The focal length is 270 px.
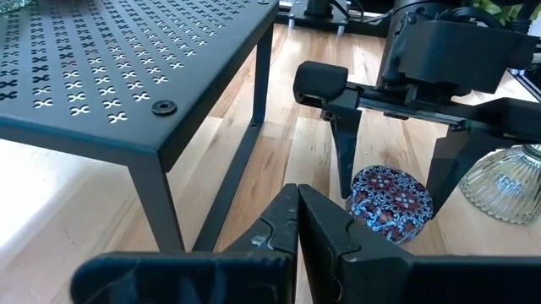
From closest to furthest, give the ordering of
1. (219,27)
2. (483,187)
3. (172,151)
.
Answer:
(172,151), (219,27), (483,187)

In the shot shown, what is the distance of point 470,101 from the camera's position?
40.6cm

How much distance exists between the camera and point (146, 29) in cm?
17.5

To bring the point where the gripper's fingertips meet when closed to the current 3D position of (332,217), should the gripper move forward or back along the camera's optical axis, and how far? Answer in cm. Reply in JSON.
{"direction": "back", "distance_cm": 3.5}

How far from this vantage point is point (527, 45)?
0.15 m

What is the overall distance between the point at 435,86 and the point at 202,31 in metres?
0.17

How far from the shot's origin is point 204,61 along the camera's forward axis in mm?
143

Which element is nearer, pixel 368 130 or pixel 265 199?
pixel 265 199

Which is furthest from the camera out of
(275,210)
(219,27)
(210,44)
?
(219,27)

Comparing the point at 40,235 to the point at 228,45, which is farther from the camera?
the point at 40,235

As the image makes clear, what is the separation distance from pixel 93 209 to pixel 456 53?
0.28 metres

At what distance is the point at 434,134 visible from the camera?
1.112 feet

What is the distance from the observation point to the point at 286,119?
0.34 m

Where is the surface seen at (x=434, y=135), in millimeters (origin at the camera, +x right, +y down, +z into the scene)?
(201, -25, 338)

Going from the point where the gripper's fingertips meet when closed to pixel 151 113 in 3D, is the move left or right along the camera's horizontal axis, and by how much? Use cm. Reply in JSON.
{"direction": "left", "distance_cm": 5.7}

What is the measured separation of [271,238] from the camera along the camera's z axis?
0.06 m

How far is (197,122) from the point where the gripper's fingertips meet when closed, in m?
0.05

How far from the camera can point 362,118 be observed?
0.35 metres

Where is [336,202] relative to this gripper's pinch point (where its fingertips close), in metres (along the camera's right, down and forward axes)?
(0.049, 0.024, 0.143)

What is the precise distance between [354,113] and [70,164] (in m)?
0.27

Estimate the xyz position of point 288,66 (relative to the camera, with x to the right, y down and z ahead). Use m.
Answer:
(0.027, -0.148, 0.453)

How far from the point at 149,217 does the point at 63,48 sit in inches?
4.15

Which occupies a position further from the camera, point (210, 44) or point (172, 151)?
point (210, 44)

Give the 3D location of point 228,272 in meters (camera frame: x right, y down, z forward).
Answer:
(-0.006, 0.015, 0.035)

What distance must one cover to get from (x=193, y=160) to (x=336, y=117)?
0.15 metres

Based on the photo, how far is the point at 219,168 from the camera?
0.899 feet

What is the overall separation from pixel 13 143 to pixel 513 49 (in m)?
0.42
